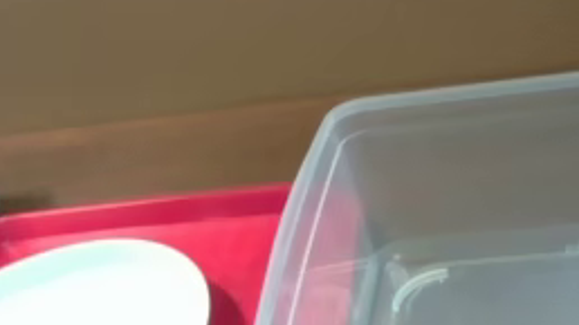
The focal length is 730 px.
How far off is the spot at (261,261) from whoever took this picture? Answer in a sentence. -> The camera sees the spot at (261,261) at a depth of 437 mm.
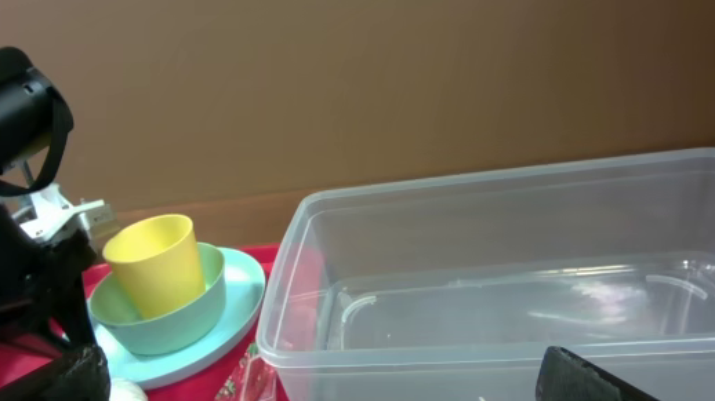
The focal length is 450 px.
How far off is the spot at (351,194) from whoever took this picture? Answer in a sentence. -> The camera sees the spot at (351,194) at a depth of 353 mm.
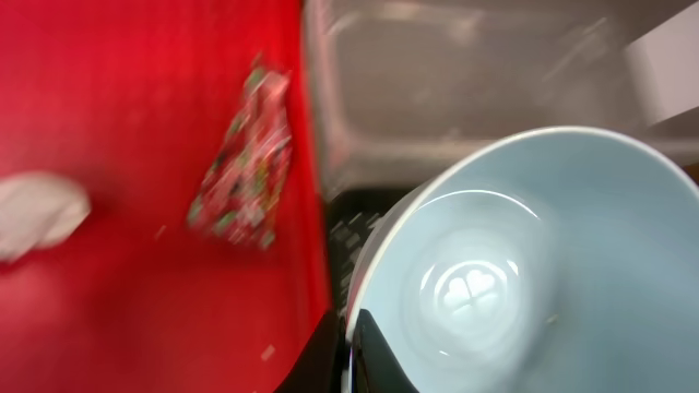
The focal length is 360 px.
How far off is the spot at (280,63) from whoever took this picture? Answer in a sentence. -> The camera sees the spot at (280,63) at a depth of 288 mm.
